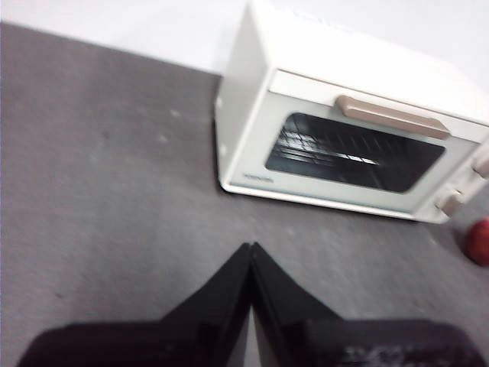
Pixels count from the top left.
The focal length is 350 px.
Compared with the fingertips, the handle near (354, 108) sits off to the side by 10 cm to the right.
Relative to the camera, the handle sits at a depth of 35 cm.
